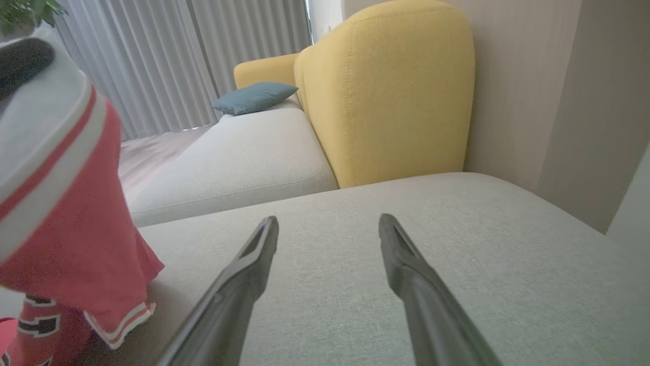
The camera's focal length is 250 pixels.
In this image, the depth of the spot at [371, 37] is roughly 18 in.
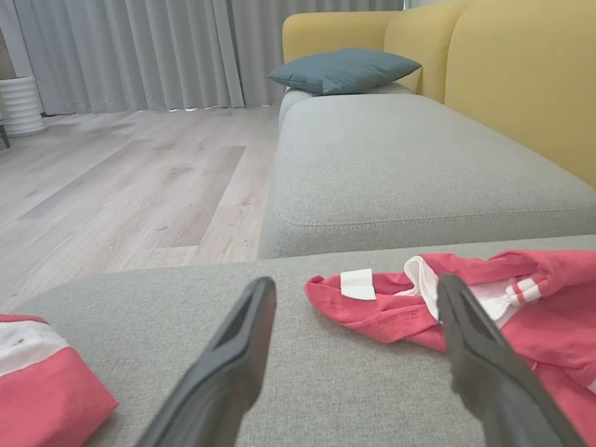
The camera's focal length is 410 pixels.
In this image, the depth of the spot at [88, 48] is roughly 140 in.
